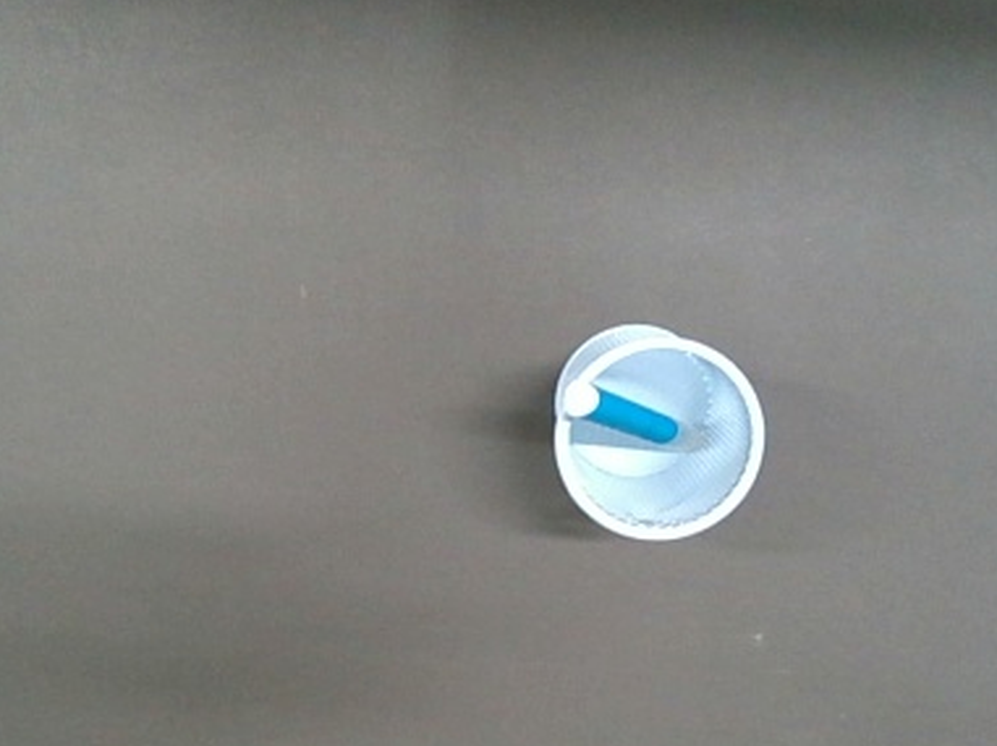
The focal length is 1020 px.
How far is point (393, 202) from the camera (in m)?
0.52
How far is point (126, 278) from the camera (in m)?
0.54
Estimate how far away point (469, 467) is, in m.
0.55
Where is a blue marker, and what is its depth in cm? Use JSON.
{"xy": [631, 414], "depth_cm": 45.6}
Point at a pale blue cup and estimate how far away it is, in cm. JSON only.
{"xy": [692, 488], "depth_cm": 48.3}
